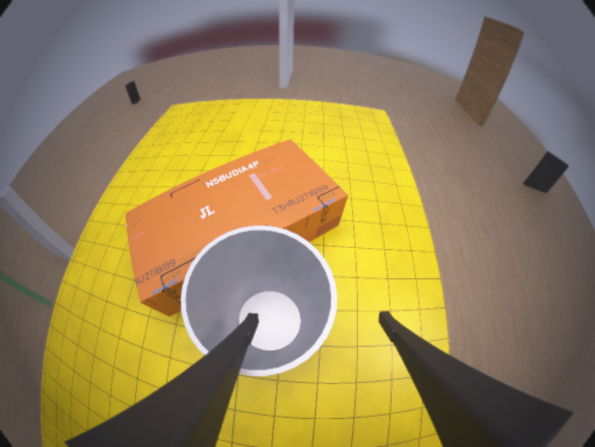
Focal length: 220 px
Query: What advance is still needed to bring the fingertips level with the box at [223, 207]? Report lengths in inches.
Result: 2.9 in.
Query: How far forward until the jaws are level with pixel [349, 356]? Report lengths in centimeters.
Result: 4.8 cm.
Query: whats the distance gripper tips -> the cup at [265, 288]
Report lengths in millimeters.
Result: 88 mm.
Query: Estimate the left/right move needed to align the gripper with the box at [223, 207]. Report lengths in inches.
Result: Left 3.3 in.
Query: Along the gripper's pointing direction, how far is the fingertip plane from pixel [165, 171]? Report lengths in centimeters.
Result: 18.2 cm.
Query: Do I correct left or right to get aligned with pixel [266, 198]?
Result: Left.
